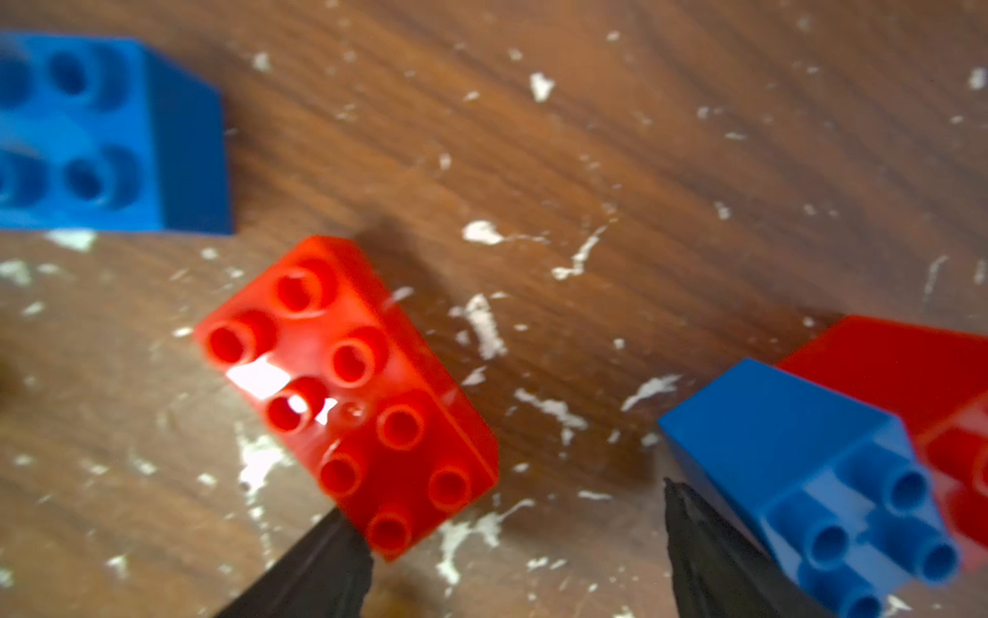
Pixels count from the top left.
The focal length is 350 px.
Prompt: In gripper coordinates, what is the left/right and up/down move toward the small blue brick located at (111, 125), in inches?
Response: To center the small blue brick located at (111, 125) on the tool axis, the gripper moves 2.9 inches to the left and 3.5 inches up.

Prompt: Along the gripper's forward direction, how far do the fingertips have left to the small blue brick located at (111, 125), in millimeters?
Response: The approach-axis offset between the TCP and the small blue brick located at (111, 125) is 6 millimeters.

